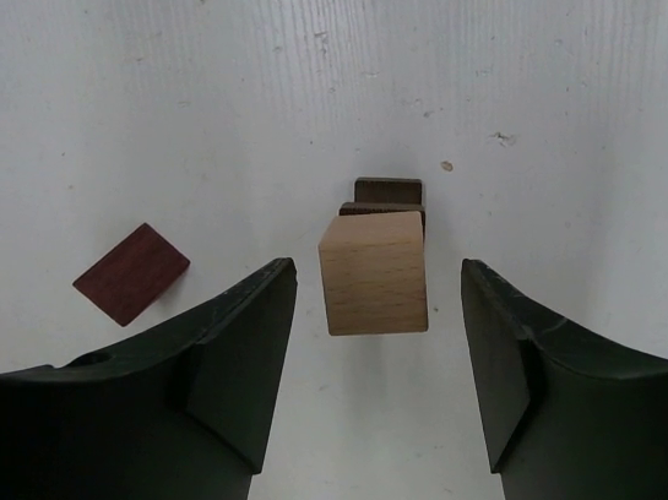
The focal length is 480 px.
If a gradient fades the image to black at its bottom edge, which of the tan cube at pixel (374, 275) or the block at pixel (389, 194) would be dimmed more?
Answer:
the tan cube
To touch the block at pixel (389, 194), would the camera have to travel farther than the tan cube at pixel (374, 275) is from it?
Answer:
yes
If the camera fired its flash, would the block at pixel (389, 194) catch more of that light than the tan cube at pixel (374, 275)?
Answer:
no
